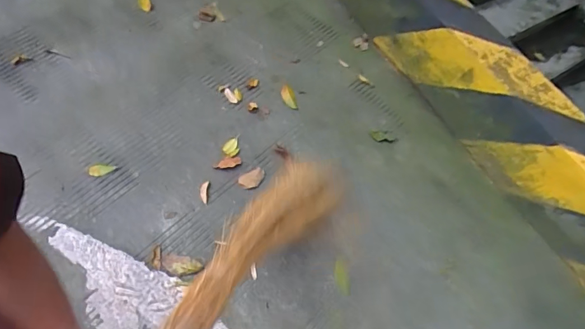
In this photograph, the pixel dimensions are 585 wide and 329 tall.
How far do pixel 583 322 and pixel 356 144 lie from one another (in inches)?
40.37

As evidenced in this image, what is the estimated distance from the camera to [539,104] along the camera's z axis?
67.07 inches

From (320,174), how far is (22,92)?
1.07 m

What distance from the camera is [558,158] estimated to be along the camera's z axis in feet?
5.26

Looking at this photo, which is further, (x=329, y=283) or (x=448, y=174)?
(x=448, y=174)

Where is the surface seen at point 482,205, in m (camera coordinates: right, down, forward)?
(0.752, 0.165, 1.741)

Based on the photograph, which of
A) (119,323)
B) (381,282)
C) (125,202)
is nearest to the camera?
(119,323)

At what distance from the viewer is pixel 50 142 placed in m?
1.36

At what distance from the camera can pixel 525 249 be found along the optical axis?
5.594 ft

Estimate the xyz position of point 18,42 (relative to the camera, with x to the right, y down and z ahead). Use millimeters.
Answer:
(-973, -433, 1405)

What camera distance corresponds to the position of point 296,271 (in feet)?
4.31

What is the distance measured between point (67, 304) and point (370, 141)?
1.43 metres

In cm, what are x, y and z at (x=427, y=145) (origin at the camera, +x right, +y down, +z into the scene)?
(55.7, -7.6, 181.0)

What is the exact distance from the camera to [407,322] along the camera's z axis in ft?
4.63

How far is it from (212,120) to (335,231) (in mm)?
589

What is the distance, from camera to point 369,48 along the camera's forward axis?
207.2 cm

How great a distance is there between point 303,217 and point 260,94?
1.918 feet

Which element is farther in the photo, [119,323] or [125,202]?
[125,202]

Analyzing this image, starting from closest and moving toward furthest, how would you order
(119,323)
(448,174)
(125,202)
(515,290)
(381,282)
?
(119,323)
(125,202)
(381,282)
(515,290)
(448,174)

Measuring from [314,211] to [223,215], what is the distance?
0.994 feet

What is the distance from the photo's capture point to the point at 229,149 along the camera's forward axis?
147.9 centimetres

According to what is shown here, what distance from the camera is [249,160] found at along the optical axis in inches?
59.73

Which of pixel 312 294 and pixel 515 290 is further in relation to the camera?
pixel 515 290
